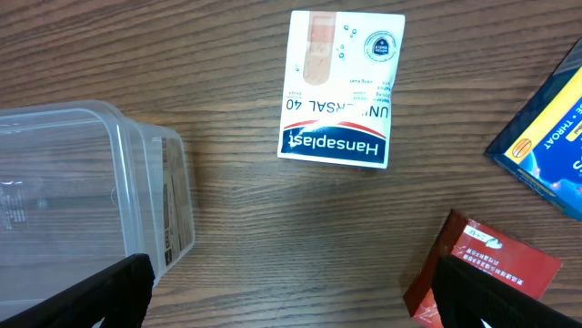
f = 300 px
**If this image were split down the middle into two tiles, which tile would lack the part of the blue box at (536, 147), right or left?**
left

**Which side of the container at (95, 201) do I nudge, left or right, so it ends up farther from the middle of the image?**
right

